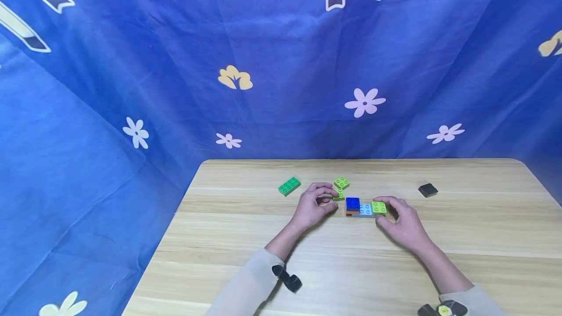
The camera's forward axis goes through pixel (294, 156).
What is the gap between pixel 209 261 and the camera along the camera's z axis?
49.8 centimetres

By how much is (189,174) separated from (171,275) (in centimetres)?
31.2

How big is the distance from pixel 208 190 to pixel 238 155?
155 mm

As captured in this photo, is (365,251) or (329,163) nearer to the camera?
(365,251)

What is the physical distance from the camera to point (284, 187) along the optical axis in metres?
0.602

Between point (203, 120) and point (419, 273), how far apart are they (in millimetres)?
658

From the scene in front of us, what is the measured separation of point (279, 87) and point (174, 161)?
0.393 meters

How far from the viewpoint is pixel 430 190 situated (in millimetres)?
561

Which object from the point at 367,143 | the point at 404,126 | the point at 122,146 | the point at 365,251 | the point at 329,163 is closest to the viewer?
the point at 122,146

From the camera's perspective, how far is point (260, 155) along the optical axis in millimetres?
693

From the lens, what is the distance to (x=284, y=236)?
0.467 m

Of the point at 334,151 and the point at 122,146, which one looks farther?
the point at 334,151

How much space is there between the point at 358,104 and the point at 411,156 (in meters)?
0.321

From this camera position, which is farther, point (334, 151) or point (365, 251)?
point (334, 151)

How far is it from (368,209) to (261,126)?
371mm

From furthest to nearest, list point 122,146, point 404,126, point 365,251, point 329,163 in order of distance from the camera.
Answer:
point 329,163 > point 404,126 > point 365,251 > point 122,146

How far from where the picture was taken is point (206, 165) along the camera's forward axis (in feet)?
2.327

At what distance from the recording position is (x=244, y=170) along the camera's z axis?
0.695 meters

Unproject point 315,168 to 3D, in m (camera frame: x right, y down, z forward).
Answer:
(0.068, 0.042, 0.668)

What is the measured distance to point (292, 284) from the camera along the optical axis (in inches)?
16.92

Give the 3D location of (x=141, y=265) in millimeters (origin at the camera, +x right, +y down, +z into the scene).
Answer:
(-376, 296, 510)

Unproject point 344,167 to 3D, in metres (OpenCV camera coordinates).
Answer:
(0.160, 0.034, 0.657)

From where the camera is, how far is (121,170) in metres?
0.422
